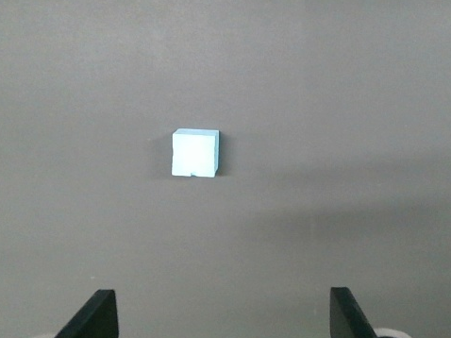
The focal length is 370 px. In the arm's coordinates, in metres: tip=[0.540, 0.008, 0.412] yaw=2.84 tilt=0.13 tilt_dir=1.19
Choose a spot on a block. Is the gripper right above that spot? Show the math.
Block: at (193, 145)
Going straight down, the gripper lands at: (244, 155)
Error right in the picture ≈ -0.069 m
Error up in the picture ≈ 0.024 m
Picture right, in the arm's axes = (cos(yaw), sin(yaw)) = (cos(2.84), sin(2.84)) = (-0.955, 0.297)
Picture up, in the arm's axes = (-sin(yaw), cos(yaw)) = (-0.297, -0.955)
Move = error right × picture right + error up × picture up = -0.069 × (-0.955, 0.297) + 0.024 × (-0.297, -0.955) = (0.059, -0.043) m
Target = tip + move = (0.540, 0.008) + (0.059, -0.043) = (0.599, -0.035) m
Length of the move = √(0.059² + (-0.043)²) = 0.073 m
Lined up (within 0.02 m)? 0.073 ≥ 0.02, so no
